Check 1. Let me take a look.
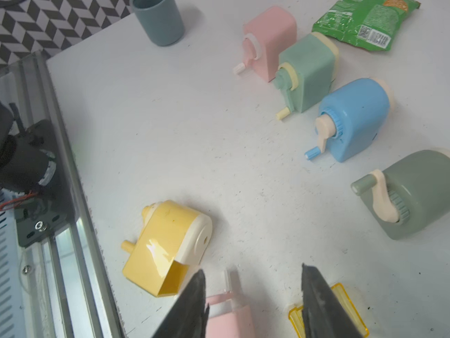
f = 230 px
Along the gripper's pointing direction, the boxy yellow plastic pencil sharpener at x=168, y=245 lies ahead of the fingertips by 11.0 centimetres.
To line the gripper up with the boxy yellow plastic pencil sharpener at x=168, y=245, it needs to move 7.5 centimetres left.
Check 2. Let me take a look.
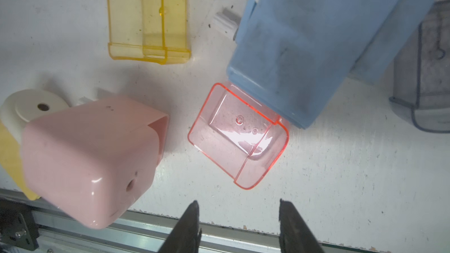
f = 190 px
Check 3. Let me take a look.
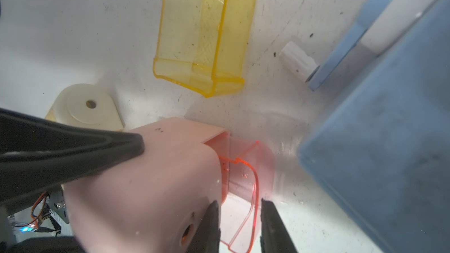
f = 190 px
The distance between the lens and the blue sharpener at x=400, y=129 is 5.0 centimetres.
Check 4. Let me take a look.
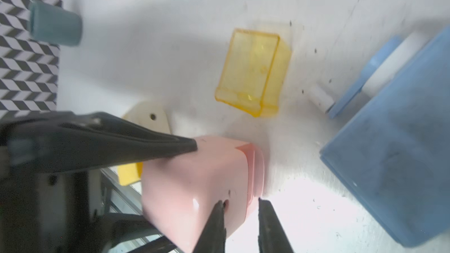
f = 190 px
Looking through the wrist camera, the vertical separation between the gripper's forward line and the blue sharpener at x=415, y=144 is 3.6 centimetres up.
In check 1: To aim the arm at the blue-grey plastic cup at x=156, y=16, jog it 14.5 centimetres left and 9.4 centimetres up.
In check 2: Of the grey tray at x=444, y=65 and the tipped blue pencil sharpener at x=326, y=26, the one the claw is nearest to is the tipped blue pencil sharpener.
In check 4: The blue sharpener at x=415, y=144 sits 8.0 centimetres from the camera.
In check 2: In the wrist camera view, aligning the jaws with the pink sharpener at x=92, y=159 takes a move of 8.5 centimetres left and 0.7 centimetres up.
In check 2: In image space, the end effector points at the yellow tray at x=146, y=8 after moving up.
